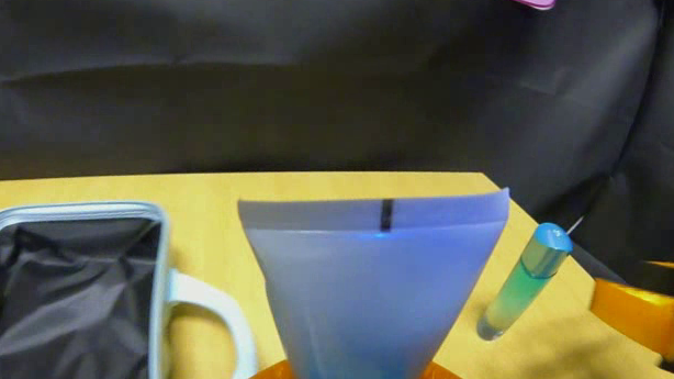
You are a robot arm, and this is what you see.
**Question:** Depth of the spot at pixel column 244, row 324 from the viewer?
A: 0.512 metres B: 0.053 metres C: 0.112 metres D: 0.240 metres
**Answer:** D

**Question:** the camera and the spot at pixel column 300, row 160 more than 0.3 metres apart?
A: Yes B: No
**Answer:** A

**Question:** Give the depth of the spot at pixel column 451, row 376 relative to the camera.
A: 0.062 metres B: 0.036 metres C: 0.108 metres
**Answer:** C

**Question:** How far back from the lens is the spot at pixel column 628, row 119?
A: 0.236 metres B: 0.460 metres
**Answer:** B

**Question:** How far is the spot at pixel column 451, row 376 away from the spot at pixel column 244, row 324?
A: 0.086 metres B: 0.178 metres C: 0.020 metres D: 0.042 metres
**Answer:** B

